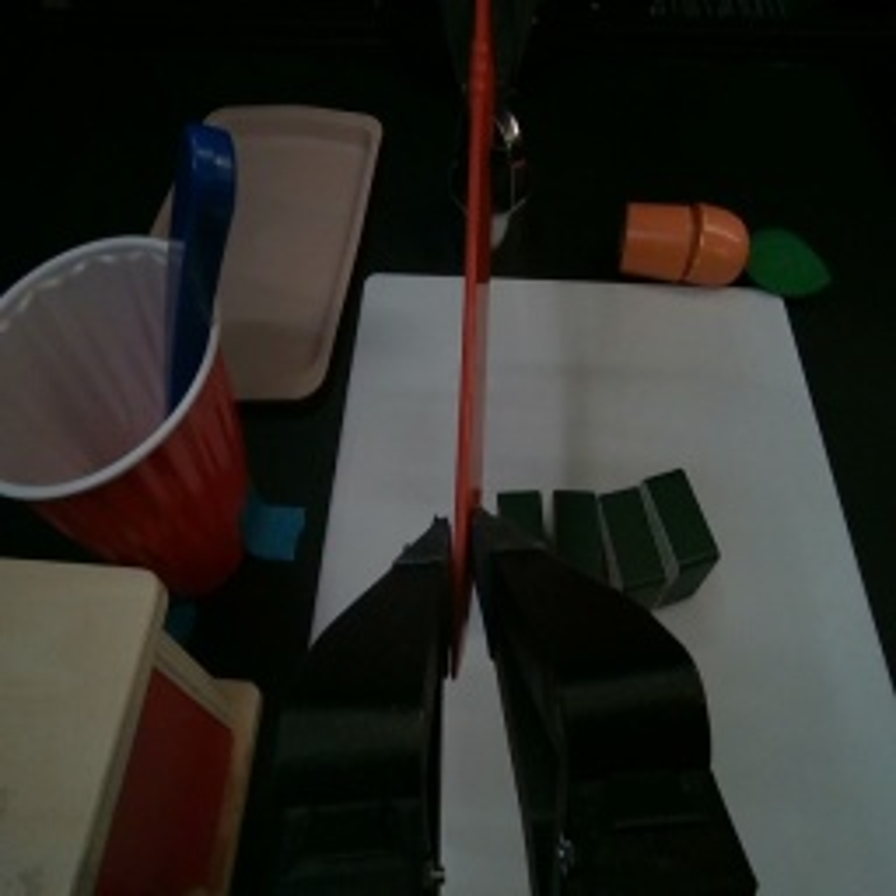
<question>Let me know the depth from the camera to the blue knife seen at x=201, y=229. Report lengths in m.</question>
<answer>The depth is 0.173 m.</answer>
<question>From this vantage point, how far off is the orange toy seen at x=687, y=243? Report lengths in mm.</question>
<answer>The camera is 329 mm from the orange toy seen at x=687, y=243.</answer>
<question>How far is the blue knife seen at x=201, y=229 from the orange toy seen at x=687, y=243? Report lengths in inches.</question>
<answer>10.9 in</answer>
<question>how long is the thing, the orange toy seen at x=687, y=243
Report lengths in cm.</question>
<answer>I make the orange toy seen at x=687, y=243 about 7.4 cm.</answer>
